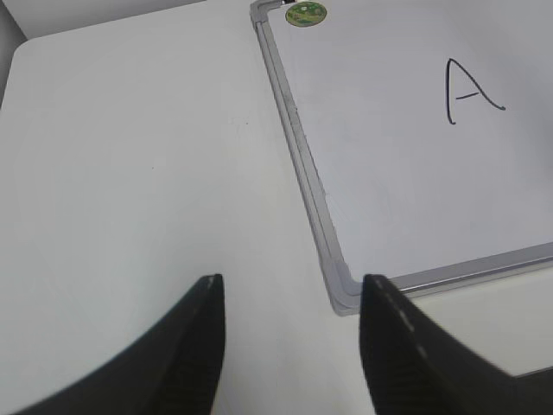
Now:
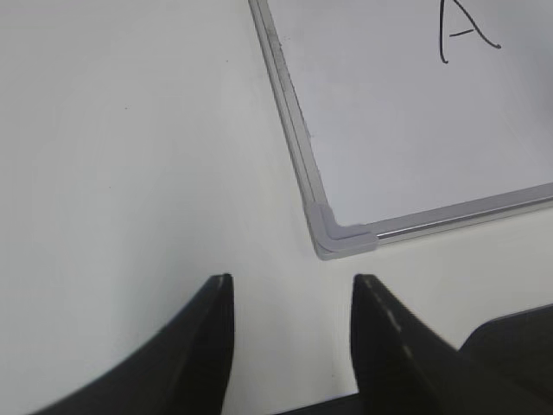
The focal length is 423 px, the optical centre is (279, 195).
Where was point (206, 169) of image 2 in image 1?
[227, 226]
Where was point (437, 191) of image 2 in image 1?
[451, 247]
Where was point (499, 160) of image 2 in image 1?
[510, 217]
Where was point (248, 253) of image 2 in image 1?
[267, 309]
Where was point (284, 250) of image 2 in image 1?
[302, 306]
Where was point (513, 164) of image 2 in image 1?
[524, 221]
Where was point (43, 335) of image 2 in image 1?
hidden
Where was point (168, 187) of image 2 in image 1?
[190, 243]
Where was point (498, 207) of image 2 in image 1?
[512, 263]
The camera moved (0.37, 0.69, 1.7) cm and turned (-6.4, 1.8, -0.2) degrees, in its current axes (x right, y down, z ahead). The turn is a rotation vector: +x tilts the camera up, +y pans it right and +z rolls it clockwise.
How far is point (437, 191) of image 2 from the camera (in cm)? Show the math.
Same point in image 1: (451, 247)
Lens distortion: small
Corrected for the turn = (451, 247) rotated by (6.4, -1.8, 0.2) degrees = (434, 200)
Shift in y = 200 − 191 = 9 px, too small to triangulate
Depth by eye ≈ 34.2 cm
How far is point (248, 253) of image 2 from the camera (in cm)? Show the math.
Same point in image 1: (267, 309)
Lens distortion: small
Corrected for the turn = (267, 309) rotated by (6.4, -1.8, 0.2) degrees = (254, 260)
Shift in y = 260 − 253 = 7 px, too small to triangulate
Depth by eye ≈ 33.1 cm
